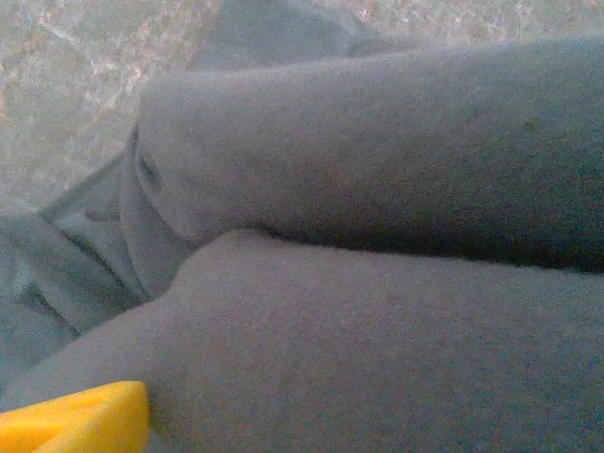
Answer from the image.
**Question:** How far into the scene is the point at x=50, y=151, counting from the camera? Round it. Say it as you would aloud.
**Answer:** ten inches

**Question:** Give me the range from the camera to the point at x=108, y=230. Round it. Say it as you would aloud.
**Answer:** ten inches

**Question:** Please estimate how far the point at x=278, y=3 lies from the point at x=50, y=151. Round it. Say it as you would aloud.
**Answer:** seven inches

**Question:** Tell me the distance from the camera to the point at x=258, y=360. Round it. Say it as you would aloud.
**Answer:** three inches

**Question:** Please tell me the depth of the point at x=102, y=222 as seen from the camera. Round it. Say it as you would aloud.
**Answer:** ten inches

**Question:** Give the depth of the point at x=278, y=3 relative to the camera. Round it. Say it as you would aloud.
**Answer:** twelve inches

